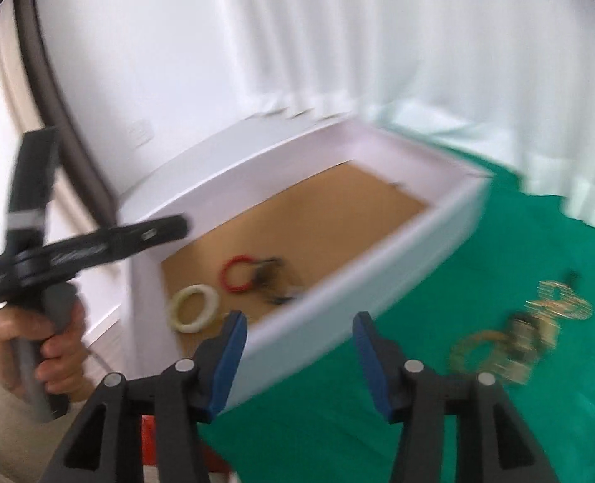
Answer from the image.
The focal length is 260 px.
- Which one is farther, camera-wise: the surface at [206, 230] or the green cloth-covered table seen at [424, 331]?
- The surface at [206, 230].
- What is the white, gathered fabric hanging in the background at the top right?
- A curtain
- Pick the nearer of the surface at [336, 363] and the surface at [194, 93].
- The surface at [336, 363].
- From where this photo was taken, how far away is the surface at [431, 283]?
- 29.2 cm.
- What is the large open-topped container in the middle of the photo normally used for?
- It is used for holding or storing things.
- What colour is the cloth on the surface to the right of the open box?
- Green
